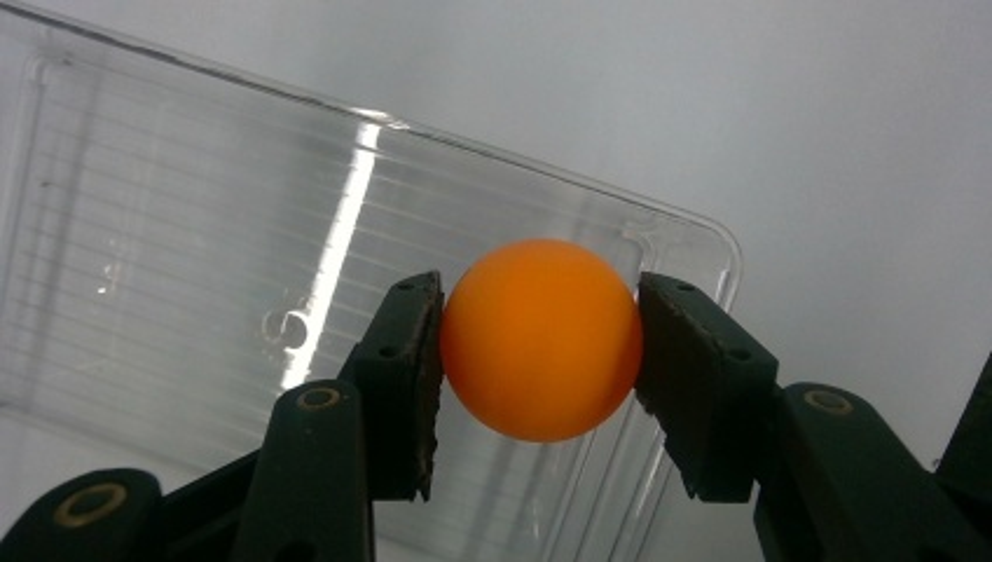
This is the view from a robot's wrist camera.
Do you know how wide the orange ball is? Measure in millimetres.
=> 33 mm
camera to the orange ball distance pls
Measure in millimetres.
=> 77 mm
